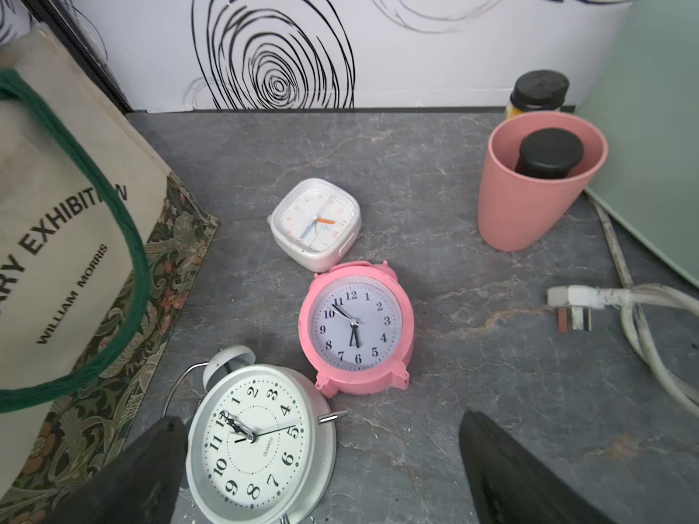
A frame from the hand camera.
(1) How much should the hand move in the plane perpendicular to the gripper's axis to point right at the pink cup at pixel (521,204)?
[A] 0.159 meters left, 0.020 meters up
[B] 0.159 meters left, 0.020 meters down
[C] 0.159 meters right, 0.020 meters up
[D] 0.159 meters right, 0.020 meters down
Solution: [C]
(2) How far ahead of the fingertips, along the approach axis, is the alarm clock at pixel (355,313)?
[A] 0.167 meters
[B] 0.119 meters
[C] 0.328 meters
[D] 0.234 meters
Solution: [A]
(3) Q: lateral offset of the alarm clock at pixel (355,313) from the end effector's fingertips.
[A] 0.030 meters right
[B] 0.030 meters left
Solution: [A]
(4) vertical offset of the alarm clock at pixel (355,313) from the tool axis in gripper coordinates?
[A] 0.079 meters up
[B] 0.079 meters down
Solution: [B]
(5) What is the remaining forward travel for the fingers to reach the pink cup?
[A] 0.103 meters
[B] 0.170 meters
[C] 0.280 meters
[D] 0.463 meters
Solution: [B]
